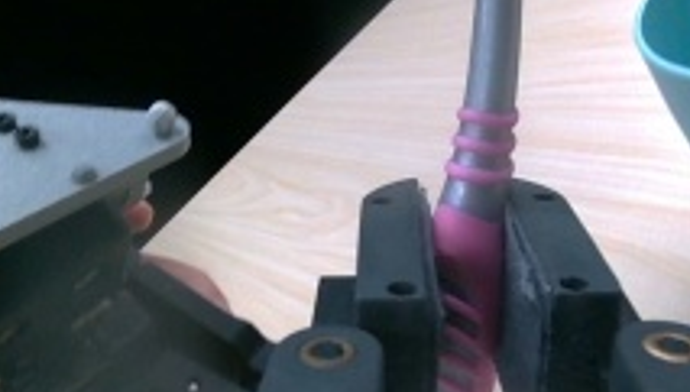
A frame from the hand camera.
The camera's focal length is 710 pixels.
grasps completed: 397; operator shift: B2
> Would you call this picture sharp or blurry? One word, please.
Blurry
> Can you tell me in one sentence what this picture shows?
A black gripper is holding a pink and grey handle, which looks like a toothbrush, above a light wooden surface.
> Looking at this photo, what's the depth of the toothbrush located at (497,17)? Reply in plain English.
It's roughly 9.2 centimetres from the lens.
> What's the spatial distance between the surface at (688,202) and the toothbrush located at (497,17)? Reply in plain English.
Best guess: 21.1 centimetres.
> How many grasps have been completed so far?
397 grasps
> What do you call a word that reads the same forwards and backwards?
A palindrome
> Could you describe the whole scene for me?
Two dark gripper jaws hold a slim pink and grey handle that looks like part of a toothbrush, over a pale wood-grain surface. On the left is a grey plate with small dark and light fasteners, with some skin visible just behind it. The rim of a teal container shows in the top right corner, and the background at the upper left is very dark.
